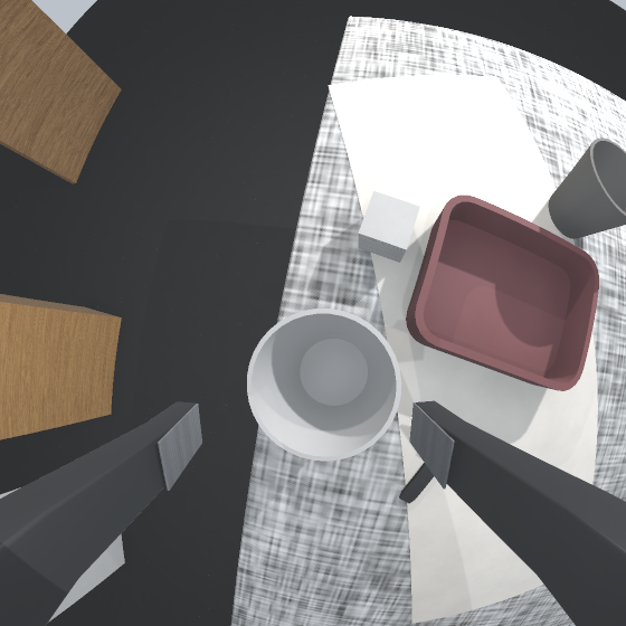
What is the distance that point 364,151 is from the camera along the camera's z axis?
27.0cm

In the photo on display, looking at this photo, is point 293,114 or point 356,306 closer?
point 356,306

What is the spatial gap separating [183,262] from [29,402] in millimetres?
835

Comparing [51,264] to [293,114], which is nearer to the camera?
[293,114]

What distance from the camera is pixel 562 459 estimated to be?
212 millimetres

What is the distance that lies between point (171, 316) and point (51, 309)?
49.3 cm

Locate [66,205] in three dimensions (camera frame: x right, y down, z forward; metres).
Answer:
(-1.494, -0.654, 1.352)

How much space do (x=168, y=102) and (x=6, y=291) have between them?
1.743m

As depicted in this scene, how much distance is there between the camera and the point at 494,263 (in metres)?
0.240

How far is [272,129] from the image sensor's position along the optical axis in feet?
3.845

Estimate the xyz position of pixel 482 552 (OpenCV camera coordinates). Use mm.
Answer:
(176, 249, 214)

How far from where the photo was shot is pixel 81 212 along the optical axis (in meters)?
1.316

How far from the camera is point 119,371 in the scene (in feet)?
3.863

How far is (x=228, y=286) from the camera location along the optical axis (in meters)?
1.128

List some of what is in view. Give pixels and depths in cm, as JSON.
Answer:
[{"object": "cup", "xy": [323, 385], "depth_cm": 25.3}, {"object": "tray", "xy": [504, 295], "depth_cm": 23.6}, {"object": "cube", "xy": [387, 226], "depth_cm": 22.1}, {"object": "plug", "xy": [416, 484], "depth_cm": 22.9}]

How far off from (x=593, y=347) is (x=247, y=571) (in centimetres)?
43.8

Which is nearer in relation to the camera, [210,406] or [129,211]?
[210,406]

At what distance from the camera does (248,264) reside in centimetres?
112.4
